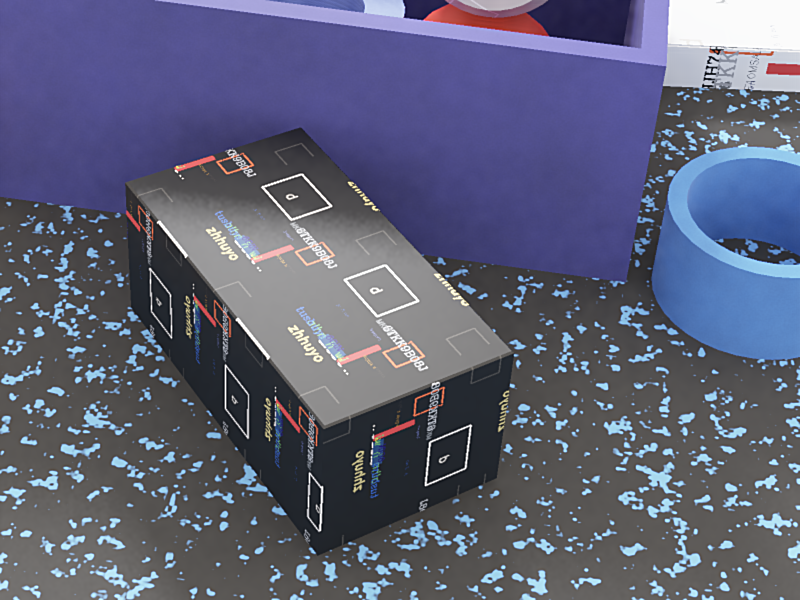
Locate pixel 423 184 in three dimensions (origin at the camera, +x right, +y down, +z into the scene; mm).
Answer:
(11, -52, 828)

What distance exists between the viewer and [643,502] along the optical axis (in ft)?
2.449

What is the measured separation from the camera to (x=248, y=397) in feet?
2.373

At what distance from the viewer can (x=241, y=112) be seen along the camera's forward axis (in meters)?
0.816

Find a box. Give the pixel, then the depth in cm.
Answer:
[316, 336], 70.3 cm

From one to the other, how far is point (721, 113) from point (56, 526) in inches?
16.77

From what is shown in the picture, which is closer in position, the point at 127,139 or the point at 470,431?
the point at 470,431

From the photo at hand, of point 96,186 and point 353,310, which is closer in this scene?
point 353,310

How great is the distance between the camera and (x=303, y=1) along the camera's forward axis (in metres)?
0.930

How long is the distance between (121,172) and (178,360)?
0.370ft

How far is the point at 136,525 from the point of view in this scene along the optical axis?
0.721 meters

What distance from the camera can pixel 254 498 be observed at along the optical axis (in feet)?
2.412

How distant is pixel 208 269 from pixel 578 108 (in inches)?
7.04

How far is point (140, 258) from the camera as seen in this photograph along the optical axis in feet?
2.565

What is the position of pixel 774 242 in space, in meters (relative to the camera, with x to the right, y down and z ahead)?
(0.178, -0.027, 0.876)

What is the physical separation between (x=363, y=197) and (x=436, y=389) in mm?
113

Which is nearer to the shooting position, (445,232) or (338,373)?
(338,373)

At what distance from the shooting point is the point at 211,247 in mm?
739
